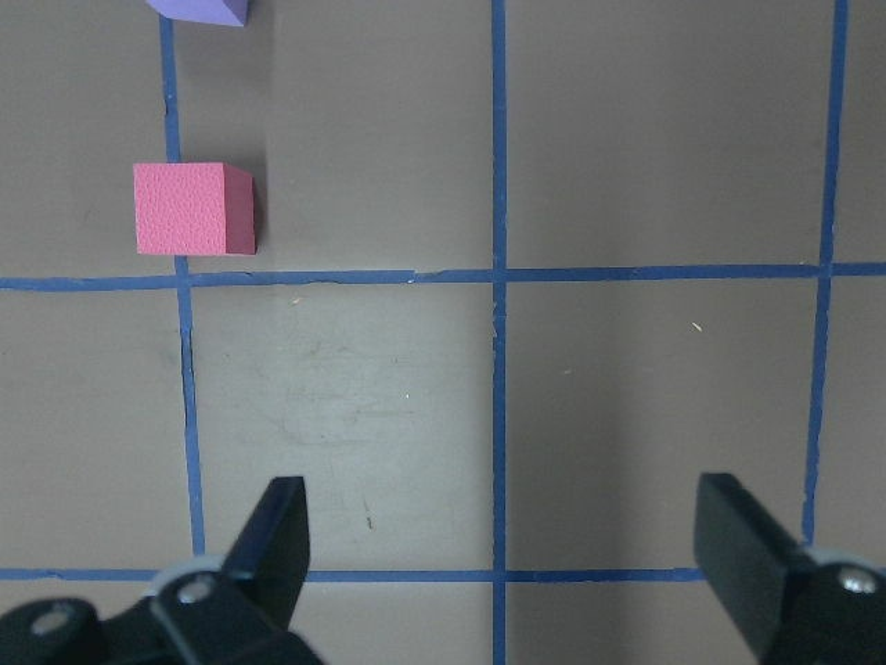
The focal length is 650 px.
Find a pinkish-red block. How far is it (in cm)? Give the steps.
Position in the image: (191, 207)
Opposite edges: (136, 209), (252, 209)
Size in the image = 252 - 136 = 116 px
Real size ~ 7.7 cm
Depth = focal length * real size / size in the image = 650 * 7.7 / 116 = 43.1 cm
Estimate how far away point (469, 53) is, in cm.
46.7
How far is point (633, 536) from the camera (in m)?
0.508
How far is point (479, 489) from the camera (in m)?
0.507
